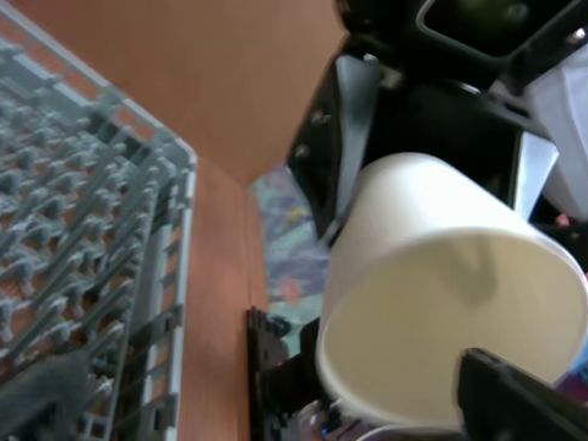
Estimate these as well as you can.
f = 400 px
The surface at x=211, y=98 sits 84 cm from the camera.
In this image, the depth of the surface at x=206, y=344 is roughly 54 cm.
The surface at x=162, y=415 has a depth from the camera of 32 cm.
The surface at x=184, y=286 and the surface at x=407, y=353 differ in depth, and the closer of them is the surface at x=407, y=353.
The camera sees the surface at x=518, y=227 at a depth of 10 cm.
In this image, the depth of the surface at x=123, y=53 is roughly 77 cm.
